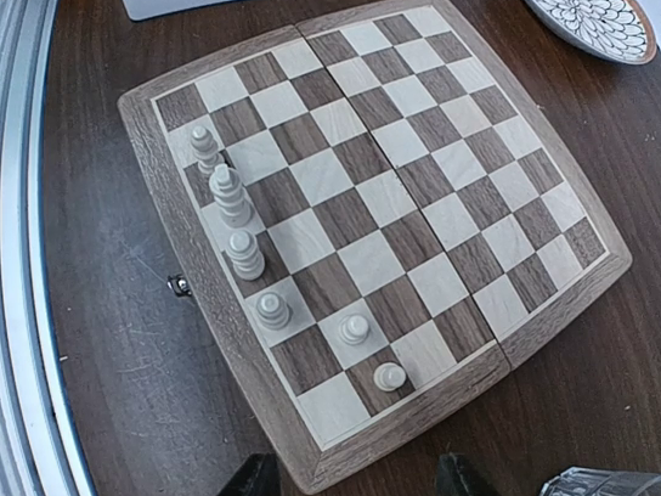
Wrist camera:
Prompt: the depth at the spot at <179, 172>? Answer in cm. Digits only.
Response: 24.4

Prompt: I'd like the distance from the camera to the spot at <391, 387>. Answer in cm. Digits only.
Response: 20.7

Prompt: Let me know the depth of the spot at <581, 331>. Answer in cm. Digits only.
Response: 26.3

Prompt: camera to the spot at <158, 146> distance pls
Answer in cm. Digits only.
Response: 24.7

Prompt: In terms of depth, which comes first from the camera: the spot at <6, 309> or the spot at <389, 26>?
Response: spot at <6, 309>

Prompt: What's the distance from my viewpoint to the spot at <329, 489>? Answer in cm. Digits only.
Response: 22.2

